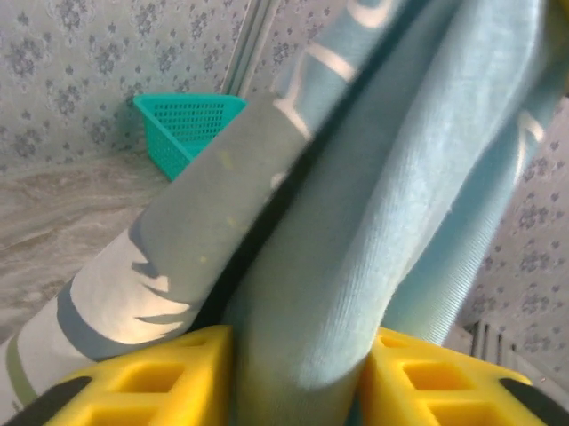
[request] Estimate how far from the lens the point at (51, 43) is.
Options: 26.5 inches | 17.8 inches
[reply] 17.8 inches
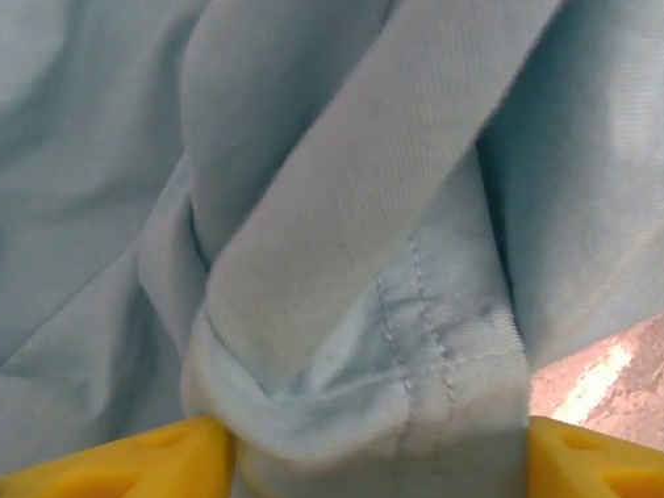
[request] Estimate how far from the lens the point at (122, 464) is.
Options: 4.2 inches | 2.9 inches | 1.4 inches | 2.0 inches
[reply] 2.9 inches
